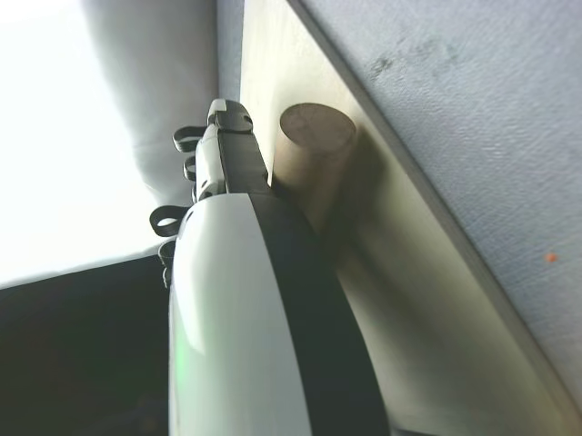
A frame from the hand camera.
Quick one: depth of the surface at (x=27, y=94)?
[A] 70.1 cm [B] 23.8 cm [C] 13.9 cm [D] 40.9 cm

[B]

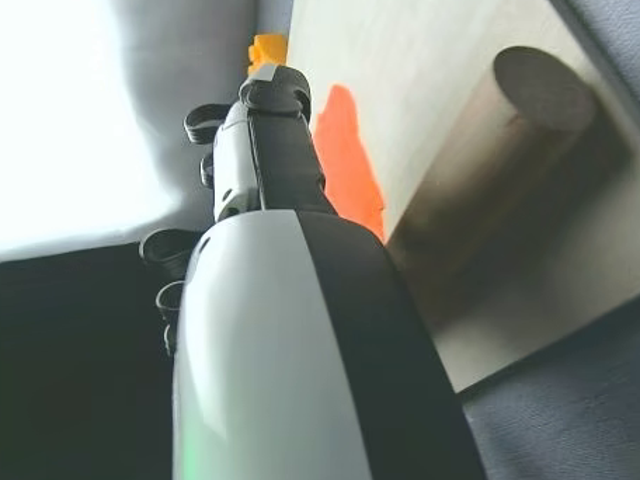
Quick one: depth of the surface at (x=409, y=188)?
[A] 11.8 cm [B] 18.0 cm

[B]

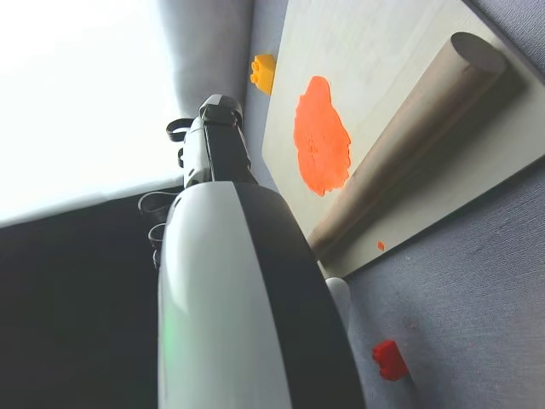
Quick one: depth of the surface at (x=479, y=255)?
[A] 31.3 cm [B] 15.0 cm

[B]

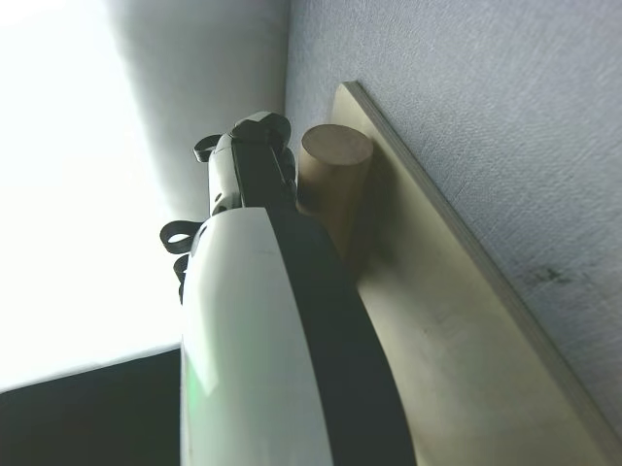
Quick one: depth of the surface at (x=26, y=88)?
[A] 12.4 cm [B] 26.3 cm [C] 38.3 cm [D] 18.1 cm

[D]

